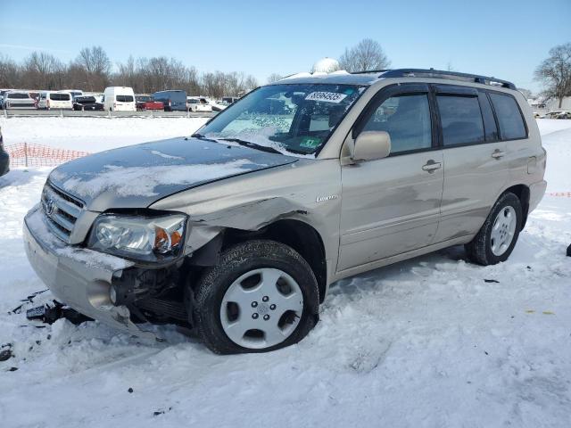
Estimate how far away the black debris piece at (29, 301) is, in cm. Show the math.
Opposite edges: (10, 314), (43, 289)
Physical span ≈ 32.1 cm
Apparent span = sqrt((43 - 10)^2 + (314 - 289)^2) = 41 px
Focal length ≈ 460 px
Depth = focal length * physical span / apparent span = 460 * 32.1 / 41 = 360.1 cm
